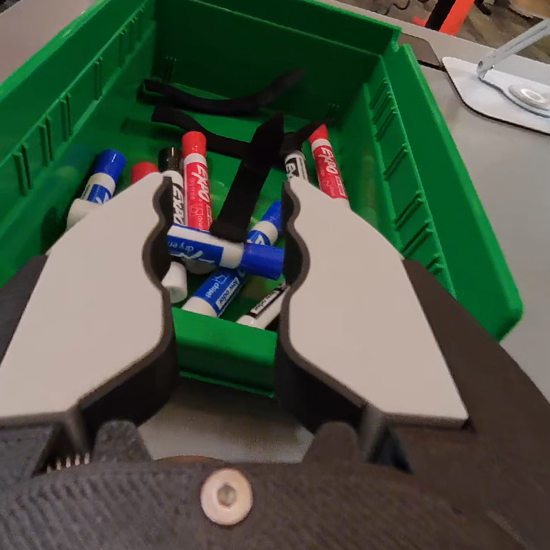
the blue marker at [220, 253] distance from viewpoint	22.4 cm.
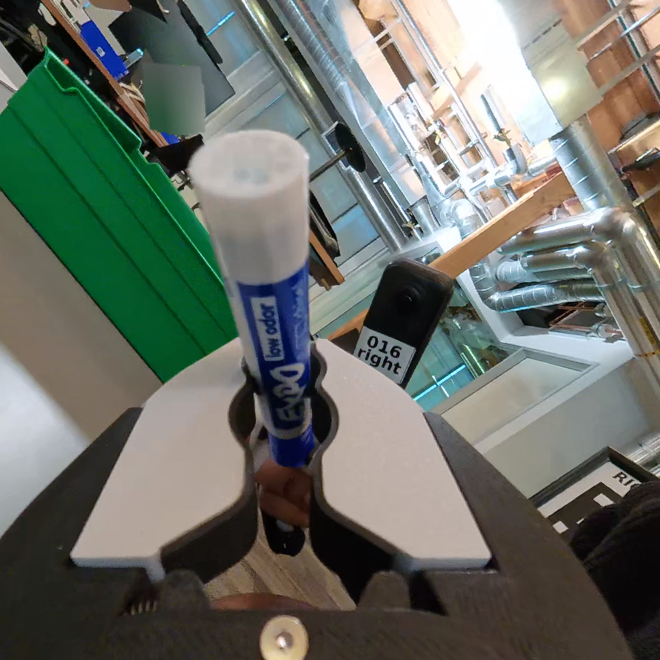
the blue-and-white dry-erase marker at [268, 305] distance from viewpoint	8.3 cm.
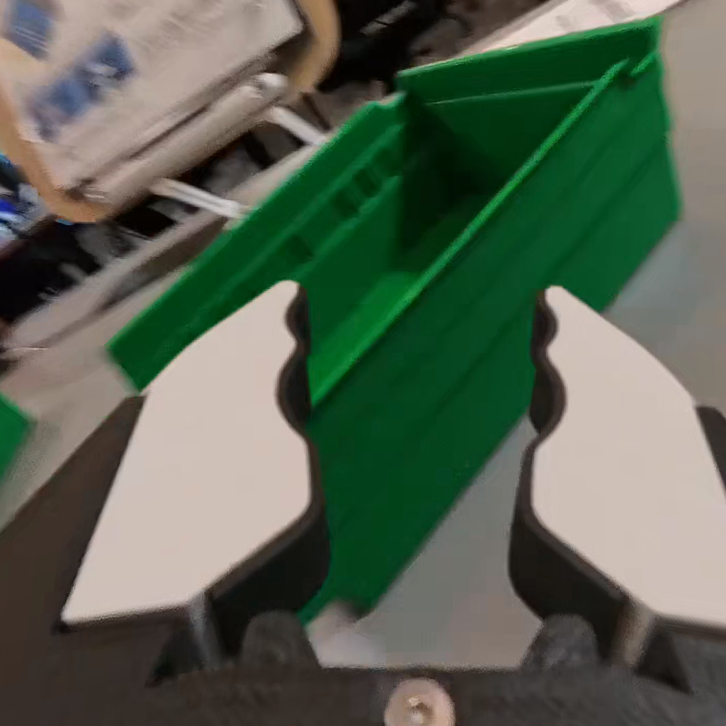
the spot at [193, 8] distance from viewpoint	45.8 cm.
